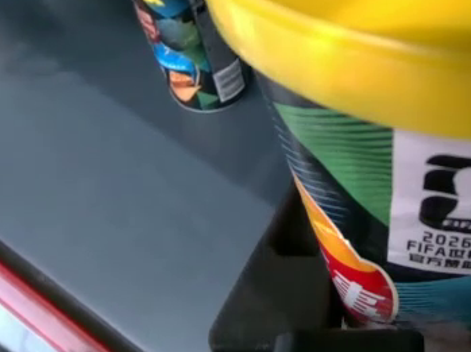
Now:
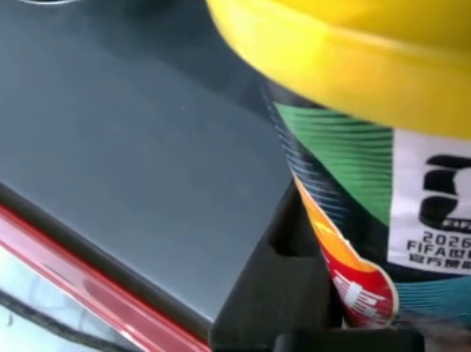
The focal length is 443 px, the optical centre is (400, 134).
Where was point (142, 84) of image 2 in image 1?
[169, 172]
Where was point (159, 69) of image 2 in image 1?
[186, 158]
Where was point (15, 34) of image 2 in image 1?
[56, 120]
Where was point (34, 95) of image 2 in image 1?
[70, 180]
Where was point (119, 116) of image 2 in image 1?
[147, 204]
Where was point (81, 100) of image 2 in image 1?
[113, 187]
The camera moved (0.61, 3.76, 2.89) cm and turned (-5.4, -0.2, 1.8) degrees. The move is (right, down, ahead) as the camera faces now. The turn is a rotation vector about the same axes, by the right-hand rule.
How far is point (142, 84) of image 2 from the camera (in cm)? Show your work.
Match in image 1: (169, 172)
Lens distortion: small
Without the rotation = (169, 172) rotated by (5.4, 0.2, -1.8) degrees = (173, 137)
Disparity in y = 137 - 84 = 53 px
Pixels from centre = 137 - 134 = 3 px
Depth = (focal length * move down - pixels from centre * move ahead) / disparity = (443 * 3.76 - 3 * 2.89) / 53 = (1665.68 - 8.67) / 53 = 1657.01 / 53 = 31.3 cm
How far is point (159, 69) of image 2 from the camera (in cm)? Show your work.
Match in image 1: (186, 158)
Lens distortion: small
Without the rotation = (186, 158) rotated by (5.4, 0.2, -1.8) degrees = (188, 123)
Disparity in y = 123 - 69 = 54 px
Pixels from centre = 123 - 134 = -11 px
Depth = (focal length * move down - pixels from centre * move ahead) / disparity = (443 * 3.76 - (-11) * 2.89) / 54 = (1665.68 - (-31.79)) / 54 = 1697.47 / 54 = 31.4 cm
